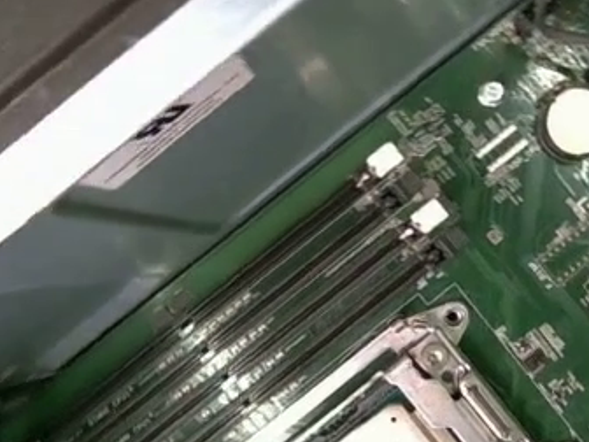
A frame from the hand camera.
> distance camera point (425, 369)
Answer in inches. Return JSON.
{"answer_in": 8.1}
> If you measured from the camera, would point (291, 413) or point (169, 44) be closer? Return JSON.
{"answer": "point (169, 44)"}
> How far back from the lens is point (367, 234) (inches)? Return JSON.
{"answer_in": 8.3}
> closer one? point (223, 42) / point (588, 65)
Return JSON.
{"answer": "point (223, 42)"}
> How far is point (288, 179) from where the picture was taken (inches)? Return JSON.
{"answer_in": 8.3}
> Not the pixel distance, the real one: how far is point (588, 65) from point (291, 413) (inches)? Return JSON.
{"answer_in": 5.5}
